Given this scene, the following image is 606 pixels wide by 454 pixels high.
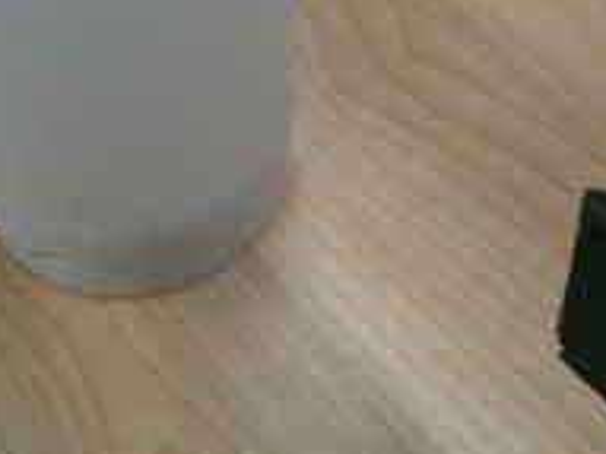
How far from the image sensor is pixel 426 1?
0.213m

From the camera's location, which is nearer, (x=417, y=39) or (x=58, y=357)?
(x=58, y=357)

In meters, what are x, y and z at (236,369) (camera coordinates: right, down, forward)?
(-0.016, 0.032, 0.159)

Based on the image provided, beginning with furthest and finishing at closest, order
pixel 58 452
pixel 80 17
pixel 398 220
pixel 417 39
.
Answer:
pixel 417 39
pixel 398 220
pixel 58 452
pixel 80 17

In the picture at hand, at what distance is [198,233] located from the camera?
0.152 metres

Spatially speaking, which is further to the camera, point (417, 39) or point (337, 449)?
point (417, 39)

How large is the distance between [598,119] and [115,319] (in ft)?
0.445

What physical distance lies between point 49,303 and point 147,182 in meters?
0.052

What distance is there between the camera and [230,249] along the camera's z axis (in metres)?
0.165

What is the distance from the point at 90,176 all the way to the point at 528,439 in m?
0.105

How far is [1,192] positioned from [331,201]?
3.25 inches

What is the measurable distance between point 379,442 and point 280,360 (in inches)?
1.05

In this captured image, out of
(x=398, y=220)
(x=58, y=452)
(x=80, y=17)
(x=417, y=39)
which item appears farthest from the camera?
(x=417, y=39)

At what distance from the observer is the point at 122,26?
0.327ft

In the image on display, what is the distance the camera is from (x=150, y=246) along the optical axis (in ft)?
0.486

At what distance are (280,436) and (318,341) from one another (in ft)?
0.075

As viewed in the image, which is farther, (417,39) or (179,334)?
(417,39)

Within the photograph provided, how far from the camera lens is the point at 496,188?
18.3 cm

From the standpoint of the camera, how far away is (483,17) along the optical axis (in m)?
0.210

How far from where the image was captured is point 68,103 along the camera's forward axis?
109 millimetres

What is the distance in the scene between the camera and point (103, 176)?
126mm

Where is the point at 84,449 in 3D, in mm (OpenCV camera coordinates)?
(-48, 48, 148)

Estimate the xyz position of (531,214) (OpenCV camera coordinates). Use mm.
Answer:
(55, -4, 180)
